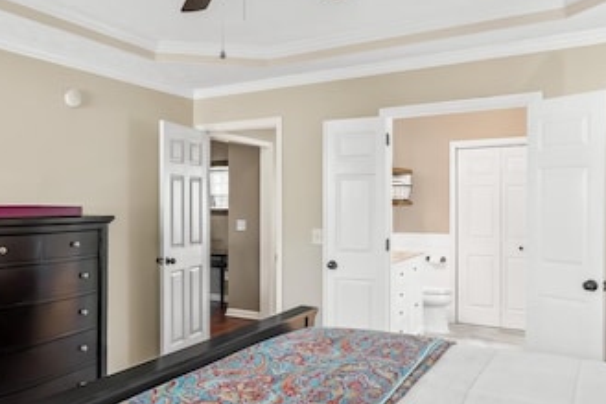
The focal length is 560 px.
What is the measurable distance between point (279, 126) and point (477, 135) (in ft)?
7.86

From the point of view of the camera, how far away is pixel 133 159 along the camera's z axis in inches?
171

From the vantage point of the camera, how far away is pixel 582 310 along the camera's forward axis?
3.45 meters

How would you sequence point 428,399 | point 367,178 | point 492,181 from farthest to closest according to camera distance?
point 492,181
point 367,178
point 428,399

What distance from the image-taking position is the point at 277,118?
15.2ft

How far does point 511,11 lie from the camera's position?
3.51 m

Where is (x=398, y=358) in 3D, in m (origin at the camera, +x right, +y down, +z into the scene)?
(0.33, 0.56, 2.08)

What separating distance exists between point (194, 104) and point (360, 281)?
7.09 ft

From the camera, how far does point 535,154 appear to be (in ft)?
12.0

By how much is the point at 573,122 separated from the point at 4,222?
3.18 m

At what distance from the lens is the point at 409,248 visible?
631cm

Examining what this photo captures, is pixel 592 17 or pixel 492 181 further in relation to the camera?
pixel 492 181

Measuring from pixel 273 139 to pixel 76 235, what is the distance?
3.62 m

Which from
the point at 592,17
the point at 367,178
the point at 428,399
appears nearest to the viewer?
the point at 428,399

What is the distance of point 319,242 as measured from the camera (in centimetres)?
446

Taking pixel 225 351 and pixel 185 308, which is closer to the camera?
pixel 225 351

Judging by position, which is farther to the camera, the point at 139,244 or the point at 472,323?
the point at 472,323

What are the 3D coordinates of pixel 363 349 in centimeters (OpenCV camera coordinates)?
(21, 55, 217)

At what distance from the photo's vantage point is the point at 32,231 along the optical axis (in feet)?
9.15

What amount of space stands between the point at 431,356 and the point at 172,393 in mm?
1046

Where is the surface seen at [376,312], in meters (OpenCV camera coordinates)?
(0.50, 0.79, 4.13)

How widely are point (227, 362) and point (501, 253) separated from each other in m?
4.59

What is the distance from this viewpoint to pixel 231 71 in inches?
170
